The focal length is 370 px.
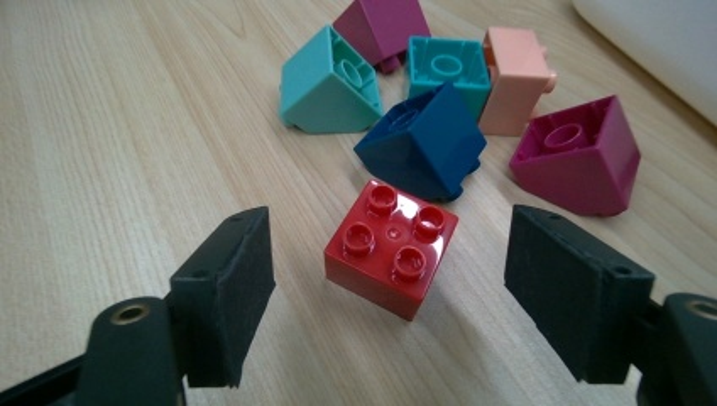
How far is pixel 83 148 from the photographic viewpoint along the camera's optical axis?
0.484ft

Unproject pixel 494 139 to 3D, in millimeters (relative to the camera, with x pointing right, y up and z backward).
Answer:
(60, 28, -160)

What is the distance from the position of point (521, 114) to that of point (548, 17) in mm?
107

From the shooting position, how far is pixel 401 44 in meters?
0.170

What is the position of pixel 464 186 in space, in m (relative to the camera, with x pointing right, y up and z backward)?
(0.042, 0.007, -0.145)

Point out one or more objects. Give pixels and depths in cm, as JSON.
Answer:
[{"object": "red four-stud brick", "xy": [389, 246], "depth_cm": 10.9}, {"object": "dark blue brick", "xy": [423, 148], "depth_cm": 12.0}]

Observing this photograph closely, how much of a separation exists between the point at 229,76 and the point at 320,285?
4.52 inches

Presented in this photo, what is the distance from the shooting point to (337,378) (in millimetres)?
105

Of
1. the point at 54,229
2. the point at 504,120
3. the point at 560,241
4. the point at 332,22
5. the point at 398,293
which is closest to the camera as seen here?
the point at 560,241

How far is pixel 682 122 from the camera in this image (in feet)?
0.556

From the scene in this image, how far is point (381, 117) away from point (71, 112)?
13.4 centimetres

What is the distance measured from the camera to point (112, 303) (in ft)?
0.374

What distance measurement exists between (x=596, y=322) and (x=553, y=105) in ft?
0.443

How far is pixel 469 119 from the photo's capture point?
134 millimetres

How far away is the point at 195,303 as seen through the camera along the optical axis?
0.208 ft

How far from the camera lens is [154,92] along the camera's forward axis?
167mm

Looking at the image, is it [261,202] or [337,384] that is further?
[261,202]

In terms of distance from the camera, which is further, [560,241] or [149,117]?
[149,117]
